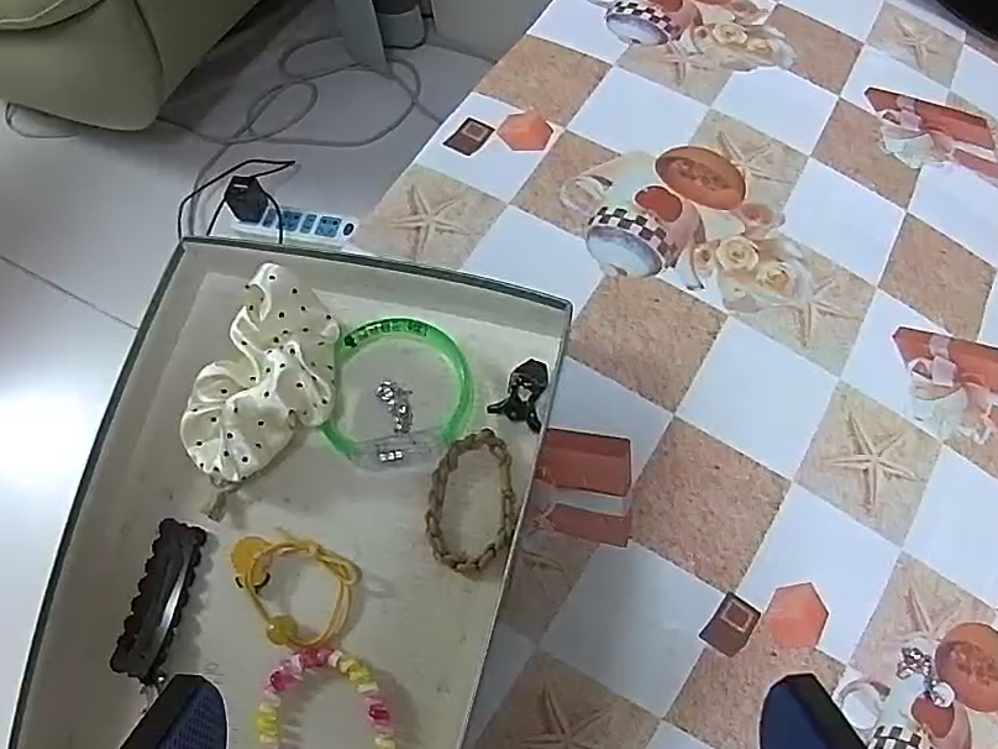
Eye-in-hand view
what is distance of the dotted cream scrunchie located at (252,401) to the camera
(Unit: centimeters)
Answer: 32.2 centimeters
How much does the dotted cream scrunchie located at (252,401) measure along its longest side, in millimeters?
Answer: 100 millimeters
